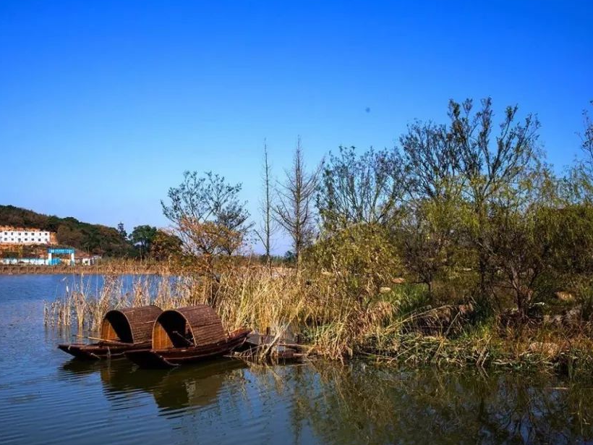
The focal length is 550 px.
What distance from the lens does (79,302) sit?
18.7 metres

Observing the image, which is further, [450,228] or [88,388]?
[450,228]

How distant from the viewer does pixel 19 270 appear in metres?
59.2

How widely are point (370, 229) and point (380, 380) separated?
15.0 feet

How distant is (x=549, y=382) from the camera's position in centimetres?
973

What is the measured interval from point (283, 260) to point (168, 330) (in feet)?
28.1

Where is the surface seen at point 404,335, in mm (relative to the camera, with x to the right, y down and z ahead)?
(2468, 2573, 12534)

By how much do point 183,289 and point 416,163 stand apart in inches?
499

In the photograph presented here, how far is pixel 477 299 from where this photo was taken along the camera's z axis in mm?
13475

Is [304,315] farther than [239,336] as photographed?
Yes

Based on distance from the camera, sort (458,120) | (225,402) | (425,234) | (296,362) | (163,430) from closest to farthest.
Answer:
(163,430) → (225,402) → (296,362) → (425,234) → (458,120)

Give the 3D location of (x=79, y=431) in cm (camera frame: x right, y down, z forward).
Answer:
(-289, 280, 754)

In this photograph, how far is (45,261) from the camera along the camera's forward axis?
7674 centimetres

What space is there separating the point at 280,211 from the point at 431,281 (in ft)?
40.1

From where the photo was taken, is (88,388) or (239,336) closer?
(88,388)

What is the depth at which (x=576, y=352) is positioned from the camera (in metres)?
10.3

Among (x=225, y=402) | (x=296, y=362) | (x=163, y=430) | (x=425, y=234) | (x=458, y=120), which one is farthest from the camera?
(x=458, y=120)

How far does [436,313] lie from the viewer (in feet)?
43.2

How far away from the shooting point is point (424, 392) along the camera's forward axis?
9545 mm

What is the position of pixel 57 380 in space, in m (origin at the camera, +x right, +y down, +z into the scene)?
(-4.58, 3.03, 10.83)

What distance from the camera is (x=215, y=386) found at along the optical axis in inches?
408

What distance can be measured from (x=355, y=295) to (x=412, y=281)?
4404mm

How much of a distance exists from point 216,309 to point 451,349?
6869mm
